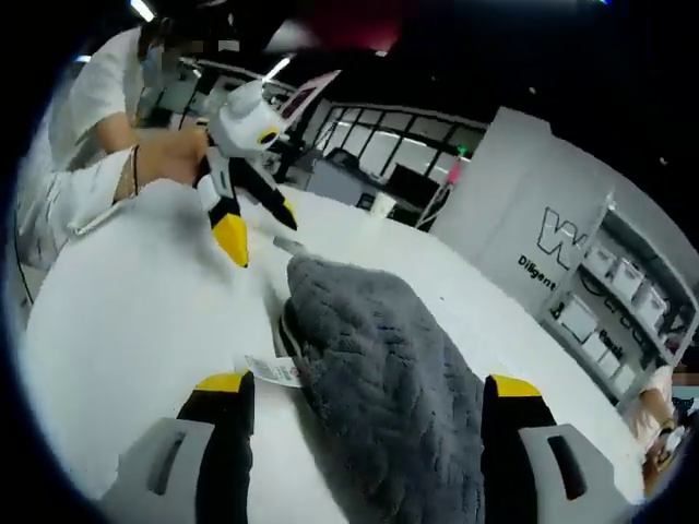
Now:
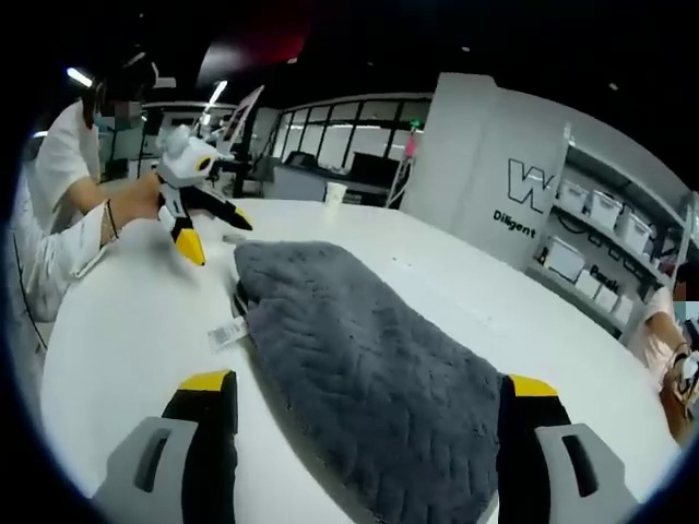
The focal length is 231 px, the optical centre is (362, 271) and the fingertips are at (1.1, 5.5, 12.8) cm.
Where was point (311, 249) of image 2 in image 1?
[379, 280]
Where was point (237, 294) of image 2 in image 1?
[284, 321]
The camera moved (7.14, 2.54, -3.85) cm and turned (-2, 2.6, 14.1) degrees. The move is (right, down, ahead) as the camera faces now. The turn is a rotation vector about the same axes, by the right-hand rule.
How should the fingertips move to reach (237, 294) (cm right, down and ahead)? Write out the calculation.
Same point in image 1: (284, 321)
Lens distortion: too large to triangulate
Depth ≈ 22.5 cm
Right of the camera ≈ -13.7 cm
Down from the camera ≈ 2.5 cm
From the fingertips = (right, down, depth) − fingertips = (-13.7, 2.5, 22.5) − (1.1, 5.5, 12.8) = (-14.8, -3.0, 9.7) cm
Between the fingers? no
